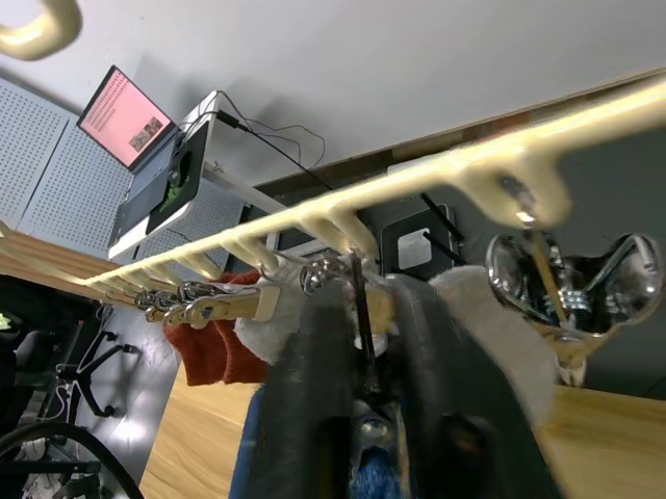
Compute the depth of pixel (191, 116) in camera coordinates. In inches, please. 47 inches
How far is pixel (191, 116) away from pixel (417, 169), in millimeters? 1241 millimeters
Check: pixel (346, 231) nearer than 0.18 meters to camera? yes
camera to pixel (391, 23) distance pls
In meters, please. 0.91 meters
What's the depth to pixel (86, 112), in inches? 50 inches
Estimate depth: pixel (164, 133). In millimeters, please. 1256 millimeters
